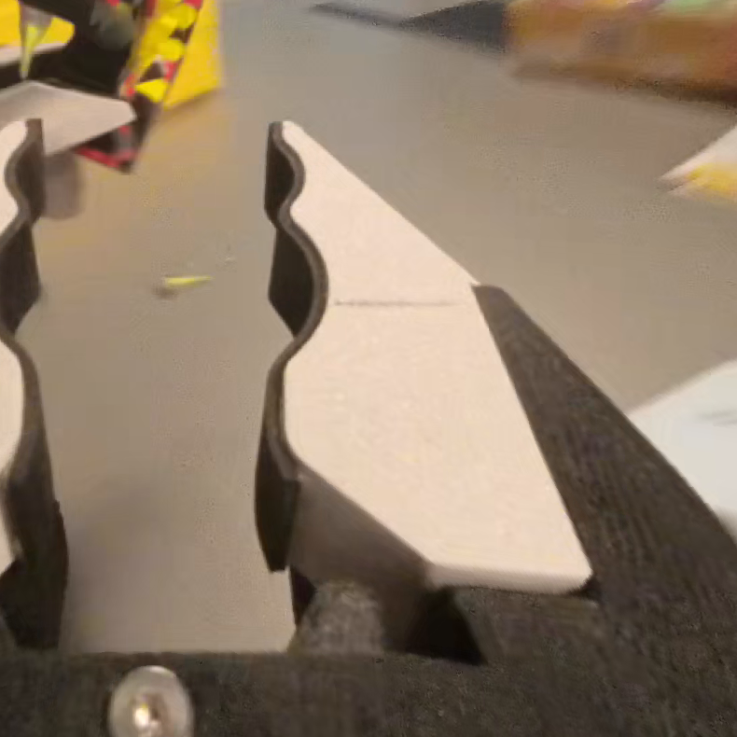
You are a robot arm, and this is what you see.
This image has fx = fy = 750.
> Need to know how much deeper the point at <59, 326> is than the point at <426, 580>.
238mm.
> In this image, is the point at <215, 118> over 700mm away from the camera?
Nope.
> Camera distance of the point at <53, 721>?
53mm.
